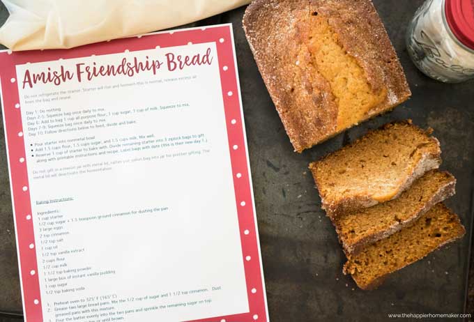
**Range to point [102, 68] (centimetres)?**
58.0cm

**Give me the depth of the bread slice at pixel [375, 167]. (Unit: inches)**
22.3in

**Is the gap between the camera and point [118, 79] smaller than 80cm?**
Yes

